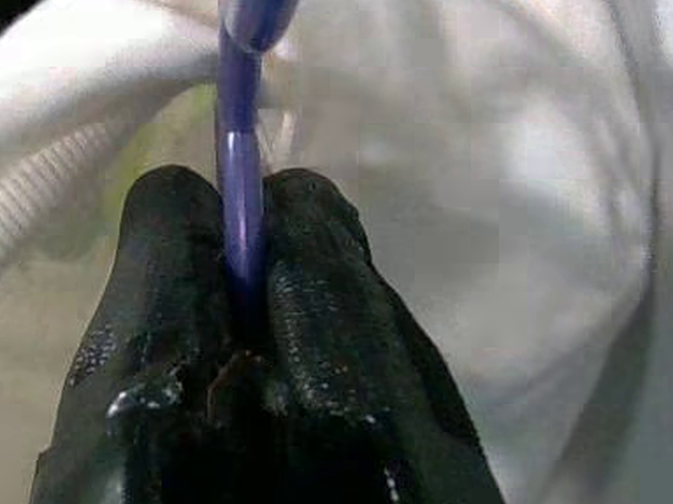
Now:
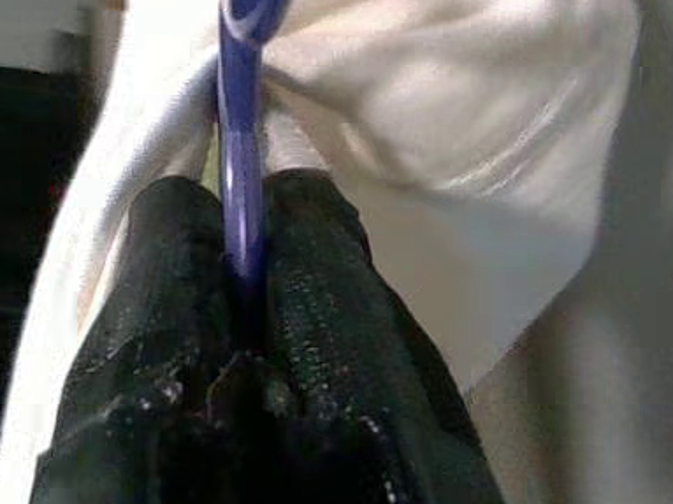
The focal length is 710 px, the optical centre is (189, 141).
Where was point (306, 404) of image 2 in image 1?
on the gripper
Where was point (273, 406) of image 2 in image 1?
on the gripper
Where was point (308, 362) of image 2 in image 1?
on the gripper
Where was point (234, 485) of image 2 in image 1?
on the gripper
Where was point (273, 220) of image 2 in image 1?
on the gripper
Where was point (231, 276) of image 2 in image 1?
on the gripper
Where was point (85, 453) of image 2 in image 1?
on the gripper
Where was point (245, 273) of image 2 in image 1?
on the gripper
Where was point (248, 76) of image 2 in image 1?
on the gripper
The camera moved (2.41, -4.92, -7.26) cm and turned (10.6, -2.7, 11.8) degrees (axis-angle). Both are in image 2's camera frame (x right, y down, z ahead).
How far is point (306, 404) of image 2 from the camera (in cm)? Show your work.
Same point in image 1: it moves with the camera, so can't triangulate
Depth ≈ 6.0 cm
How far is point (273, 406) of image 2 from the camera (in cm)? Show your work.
Same point in image 1: it moves with the camera, so can't triangulate
Depth ≈ 6.3 cm
